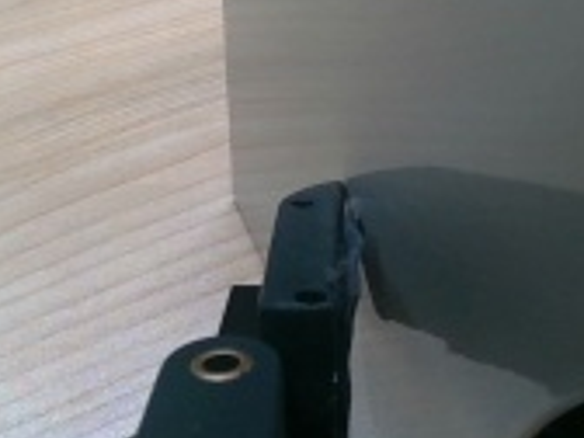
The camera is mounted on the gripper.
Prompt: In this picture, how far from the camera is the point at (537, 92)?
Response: The camera sees the point at (537, 92) at a depth of 6.6cm.

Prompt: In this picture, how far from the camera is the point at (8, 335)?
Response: The camera sees the point at (8, 335) at a depth of 16.2cm.

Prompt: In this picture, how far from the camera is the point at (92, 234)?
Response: The camera sees the point at (92, 234) at a depth of 18.2cm.

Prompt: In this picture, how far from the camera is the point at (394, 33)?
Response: The camera sees the point at (394, 33) at a depth of 8.8cm.

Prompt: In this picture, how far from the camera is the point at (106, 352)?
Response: The camera sees the point at (106, 352) at a depth of 15.9cm.

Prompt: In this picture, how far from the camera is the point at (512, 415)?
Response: The camera sees the point at (512, 415) at a depth of 7.5cm.

